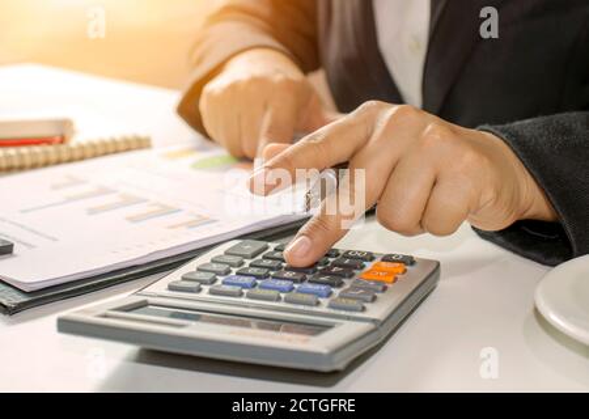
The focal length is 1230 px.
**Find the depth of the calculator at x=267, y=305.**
57.8 cm

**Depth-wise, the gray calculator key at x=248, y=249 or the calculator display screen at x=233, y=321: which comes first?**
the calculator display screen

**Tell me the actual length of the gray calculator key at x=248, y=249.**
2.2 cm

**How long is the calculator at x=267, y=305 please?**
17.8 cm

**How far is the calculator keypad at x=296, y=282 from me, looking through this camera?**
60.3 cm

